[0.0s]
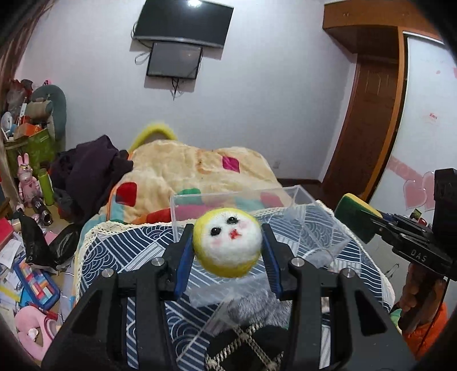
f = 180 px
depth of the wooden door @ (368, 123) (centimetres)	151
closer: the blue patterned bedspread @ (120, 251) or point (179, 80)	blue patterned bedspread @ (120, 251)
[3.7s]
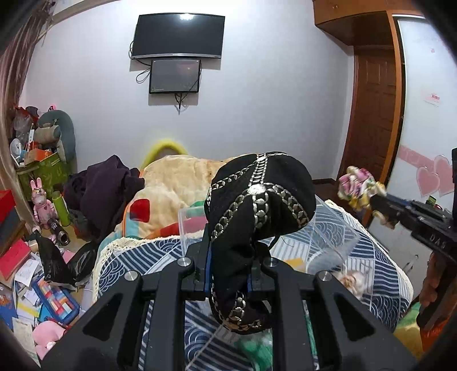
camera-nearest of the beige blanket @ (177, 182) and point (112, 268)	point (112, 268)
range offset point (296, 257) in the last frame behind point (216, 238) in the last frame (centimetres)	19
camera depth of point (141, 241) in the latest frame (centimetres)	32
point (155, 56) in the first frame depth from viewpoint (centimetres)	97
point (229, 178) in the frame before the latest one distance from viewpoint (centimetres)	70
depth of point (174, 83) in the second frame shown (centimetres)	116
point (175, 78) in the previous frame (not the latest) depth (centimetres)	118
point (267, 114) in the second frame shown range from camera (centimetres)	158
